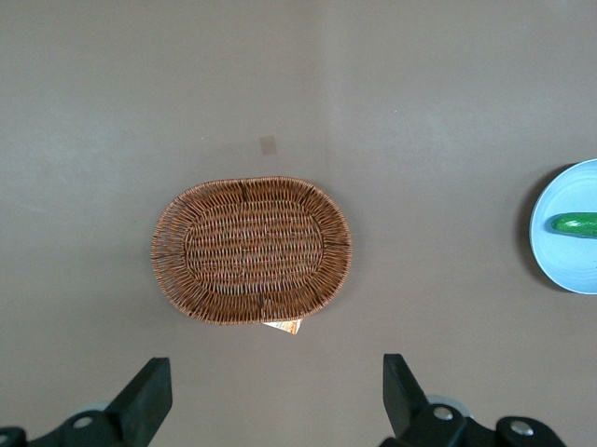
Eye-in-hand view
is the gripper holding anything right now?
no, the black gripper parts at the bottom aren't holding or touching anything.

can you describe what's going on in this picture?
a brown oval wicker basket sits on a plain greyish surface, with a bit of a paper-like tag poking out from under its lower edge. on the right there's a light blue plate, partly cut off, with a green cucumber-like thing on it. two black gripper parts show at the bottom.

What's the z-distance of the spot at pixel (x=281, y=48) from the camera?
The spot at pixel (x=281, y=48) is at a depth of 54.3 centimetres.

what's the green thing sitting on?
it's on the light blue round plate.

